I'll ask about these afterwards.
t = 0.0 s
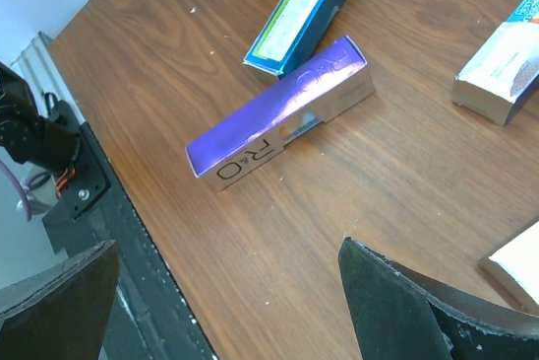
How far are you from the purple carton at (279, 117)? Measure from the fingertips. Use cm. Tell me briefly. Close to 23.0 cm.
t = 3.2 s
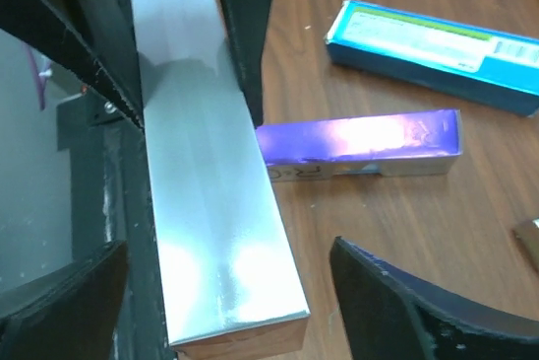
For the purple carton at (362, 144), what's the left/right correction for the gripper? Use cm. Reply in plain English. 11.1 cm right to line up with the purple carton at (362, 144).
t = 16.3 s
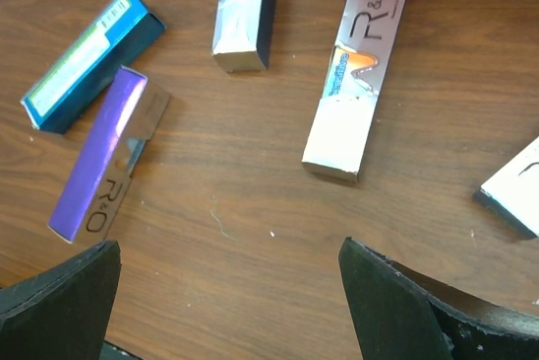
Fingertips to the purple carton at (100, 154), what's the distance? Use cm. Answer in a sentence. Distance is 28.6 cm.
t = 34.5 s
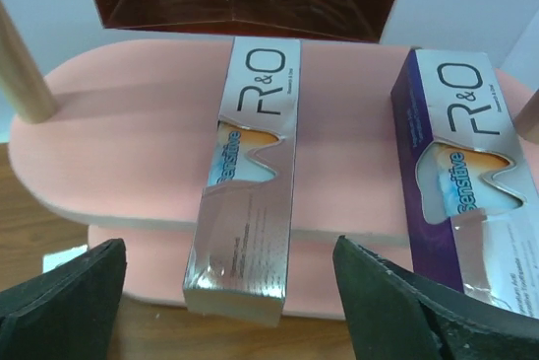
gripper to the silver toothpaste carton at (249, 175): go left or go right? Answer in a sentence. The answer is right.
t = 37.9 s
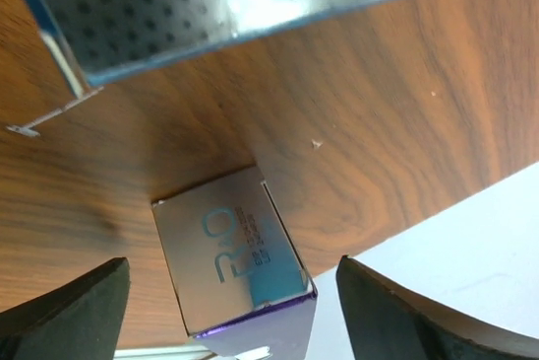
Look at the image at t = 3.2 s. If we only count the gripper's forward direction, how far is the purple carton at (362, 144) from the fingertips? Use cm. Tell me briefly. 16.2 cm in the pointing direction.
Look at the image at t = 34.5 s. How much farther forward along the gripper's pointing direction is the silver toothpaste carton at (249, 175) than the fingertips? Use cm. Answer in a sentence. I'd say 6.0 cm.
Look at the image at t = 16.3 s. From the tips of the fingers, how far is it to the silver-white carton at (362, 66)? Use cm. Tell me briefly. Around 23.4 cm to the silver-white carton at (362, 66).
